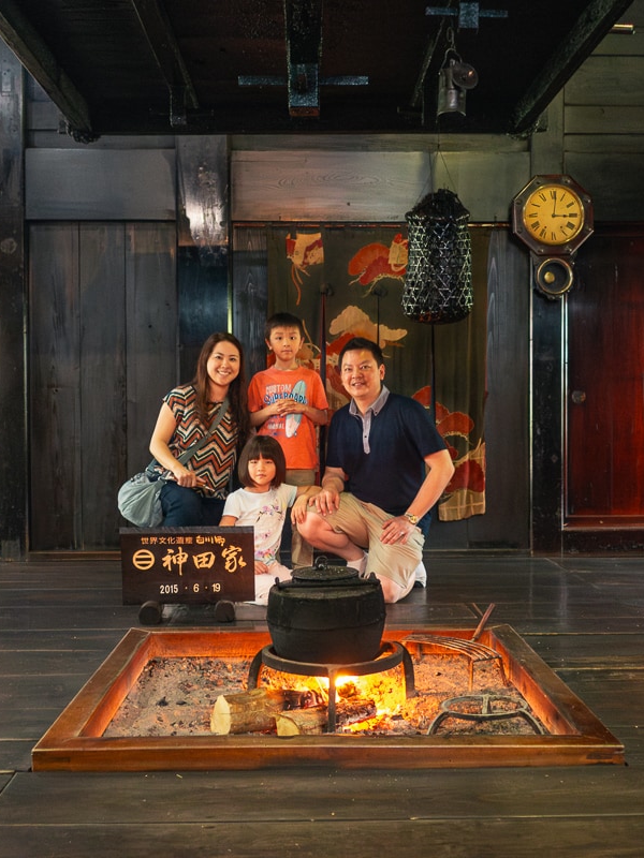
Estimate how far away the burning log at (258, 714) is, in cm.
236.1
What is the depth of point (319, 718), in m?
2.486
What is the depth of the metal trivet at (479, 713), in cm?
242.2
